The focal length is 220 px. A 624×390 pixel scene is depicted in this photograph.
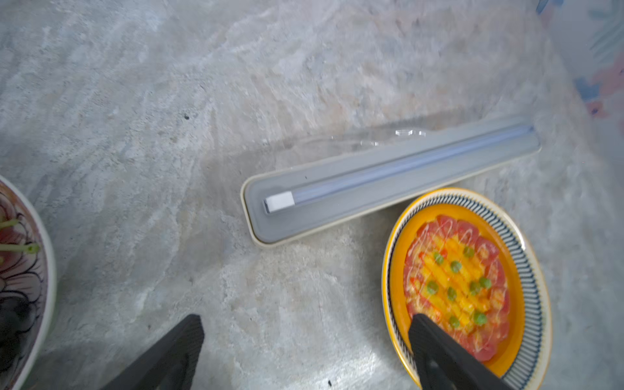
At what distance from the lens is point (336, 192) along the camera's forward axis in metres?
0.184

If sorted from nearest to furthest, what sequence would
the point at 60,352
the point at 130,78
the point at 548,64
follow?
the point at 60,352 < the point at 130,78 < the point at 548,64

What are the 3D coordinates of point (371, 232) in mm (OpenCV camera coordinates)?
(72, 37, 247)

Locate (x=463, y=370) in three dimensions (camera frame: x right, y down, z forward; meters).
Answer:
(0.046, 0.047, 0.064)

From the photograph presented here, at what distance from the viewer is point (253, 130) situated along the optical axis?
243 millimetres

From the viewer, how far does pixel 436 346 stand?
0.249ft

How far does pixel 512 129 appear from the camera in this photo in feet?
0.843

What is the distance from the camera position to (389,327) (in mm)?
193

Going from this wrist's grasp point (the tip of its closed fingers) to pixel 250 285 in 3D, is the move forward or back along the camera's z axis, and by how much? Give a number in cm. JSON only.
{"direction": "forward", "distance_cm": 11.1}

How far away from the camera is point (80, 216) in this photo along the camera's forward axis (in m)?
0.187

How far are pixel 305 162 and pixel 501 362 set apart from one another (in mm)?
283

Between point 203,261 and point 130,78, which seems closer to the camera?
point 203,261

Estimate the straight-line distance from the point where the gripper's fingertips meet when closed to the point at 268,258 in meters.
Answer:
0.127

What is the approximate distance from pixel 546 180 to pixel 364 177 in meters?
0.357

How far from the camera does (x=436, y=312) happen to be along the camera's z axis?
0.715 feet

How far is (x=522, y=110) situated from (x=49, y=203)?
24.74 inches

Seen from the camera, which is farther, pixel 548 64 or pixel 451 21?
pixel 548 64

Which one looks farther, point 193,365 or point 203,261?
point 203,261

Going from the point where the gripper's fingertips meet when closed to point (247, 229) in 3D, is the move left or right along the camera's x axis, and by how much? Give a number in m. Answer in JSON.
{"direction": "left", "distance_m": 0.060}

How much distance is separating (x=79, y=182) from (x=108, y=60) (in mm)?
124

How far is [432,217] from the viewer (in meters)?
0.241

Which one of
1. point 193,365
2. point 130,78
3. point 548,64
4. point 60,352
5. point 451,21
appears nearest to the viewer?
point 193,365

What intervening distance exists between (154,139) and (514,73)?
572mm

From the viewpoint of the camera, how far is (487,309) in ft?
0.779

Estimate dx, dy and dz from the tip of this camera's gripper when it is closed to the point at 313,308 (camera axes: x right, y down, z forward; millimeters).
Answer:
(6, 51, 118)

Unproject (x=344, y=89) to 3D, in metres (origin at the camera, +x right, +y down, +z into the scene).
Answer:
(0.049, -0.135, 0.289)

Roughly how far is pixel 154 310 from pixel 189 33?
0.909ft
